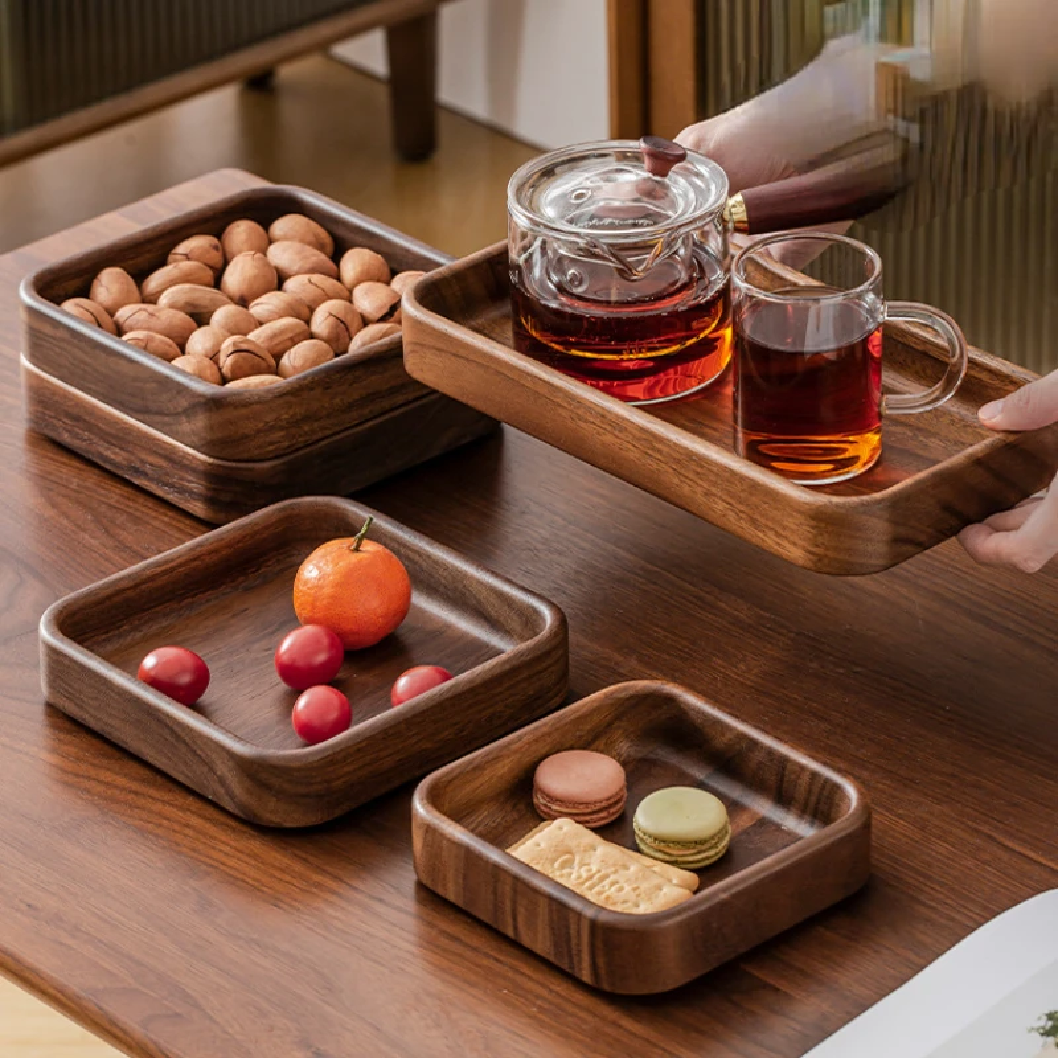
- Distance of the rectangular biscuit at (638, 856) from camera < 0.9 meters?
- no
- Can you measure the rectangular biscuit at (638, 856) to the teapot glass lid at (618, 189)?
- That's roughly 0.36 meters.
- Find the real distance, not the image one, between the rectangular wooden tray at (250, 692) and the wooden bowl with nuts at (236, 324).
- About 0.26 meters, straight-line.
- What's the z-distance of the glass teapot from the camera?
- The camera is 1.43 meters from the glass teapot.
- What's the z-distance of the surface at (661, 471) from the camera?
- 1.40 meters.
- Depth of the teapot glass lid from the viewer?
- Close to 1.47 meters.
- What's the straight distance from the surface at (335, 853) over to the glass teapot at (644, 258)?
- Looks like 0.32 meters.
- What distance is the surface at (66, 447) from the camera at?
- Somewhere near 1.62 meters.
